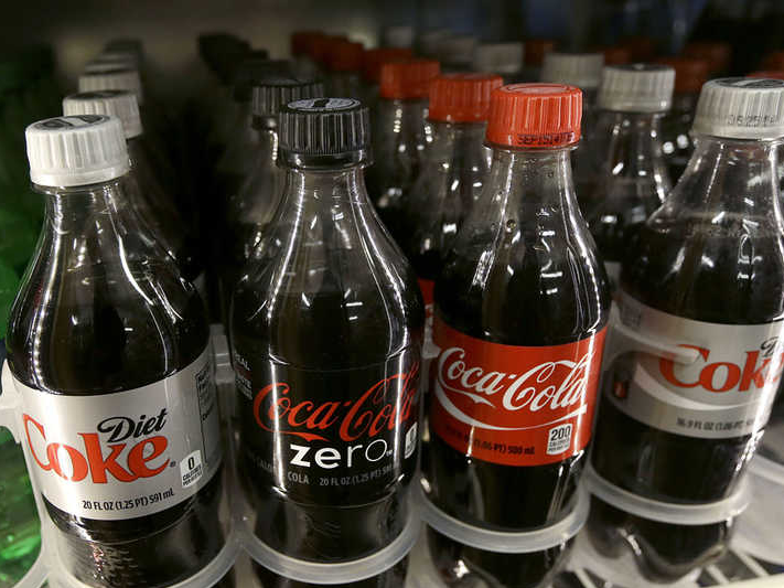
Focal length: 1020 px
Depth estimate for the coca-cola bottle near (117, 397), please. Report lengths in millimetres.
Approximately 342 millimetres.
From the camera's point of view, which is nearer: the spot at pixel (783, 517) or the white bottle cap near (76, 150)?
The white bottle cap near (76, 150).
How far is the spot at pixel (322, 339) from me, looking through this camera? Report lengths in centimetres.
Approximately 35.8 centimetres.
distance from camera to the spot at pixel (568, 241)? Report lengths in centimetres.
Approximately 37.5 centimetres.
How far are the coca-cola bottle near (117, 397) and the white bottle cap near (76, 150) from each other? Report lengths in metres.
Approximately 0.081 metres.
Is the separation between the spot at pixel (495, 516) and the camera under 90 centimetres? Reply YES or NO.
YES.
